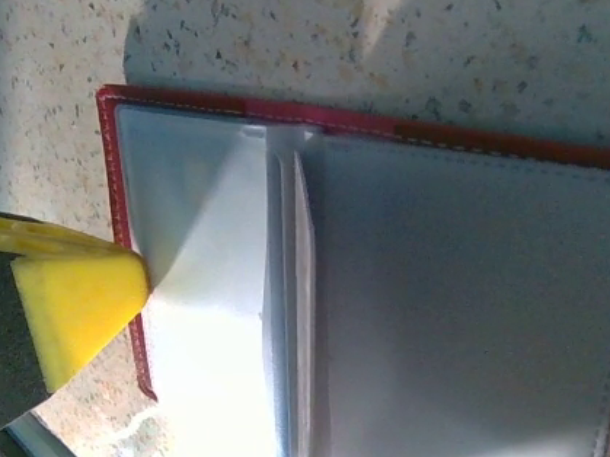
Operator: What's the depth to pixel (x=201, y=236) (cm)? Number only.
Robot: 14.1
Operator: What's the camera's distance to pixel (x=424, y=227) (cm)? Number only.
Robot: 10.0
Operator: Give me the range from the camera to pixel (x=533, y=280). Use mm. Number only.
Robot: 89
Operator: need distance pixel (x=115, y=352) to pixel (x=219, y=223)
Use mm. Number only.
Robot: 112
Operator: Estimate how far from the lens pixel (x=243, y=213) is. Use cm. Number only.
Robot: 12.8
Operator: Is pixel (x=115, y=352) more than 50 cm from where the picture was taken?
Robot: no
